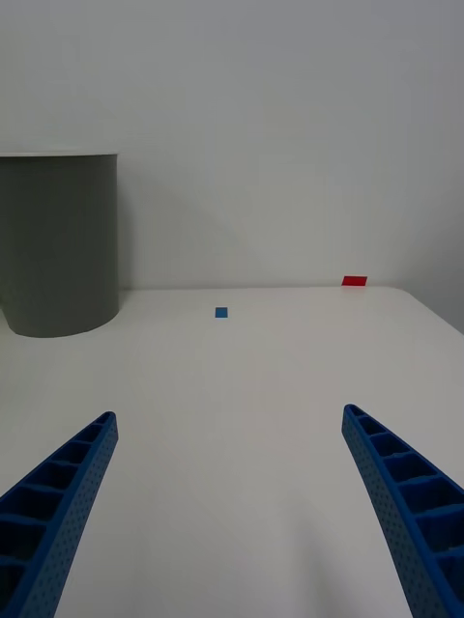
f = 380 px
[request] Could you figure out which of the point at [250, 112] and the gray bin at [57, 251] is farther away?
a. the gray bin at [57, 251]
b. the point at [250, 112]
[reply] b
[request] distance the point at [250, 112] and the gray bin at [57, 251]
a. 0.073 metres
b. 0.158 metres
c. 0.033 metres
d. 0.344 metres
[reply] d
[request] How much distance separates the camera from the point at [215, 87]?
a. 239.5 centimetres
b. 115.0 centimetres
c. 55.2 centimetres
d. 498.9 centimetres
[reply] c
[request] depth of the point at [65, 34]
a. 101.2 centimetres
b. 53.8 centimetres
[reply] b
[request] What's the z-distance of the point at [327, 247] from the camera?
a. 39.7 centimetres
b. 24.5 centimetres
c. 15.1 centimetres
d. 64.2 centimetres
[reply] d
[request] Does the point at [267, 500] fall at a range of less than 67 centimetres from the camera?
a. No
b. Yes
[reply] b
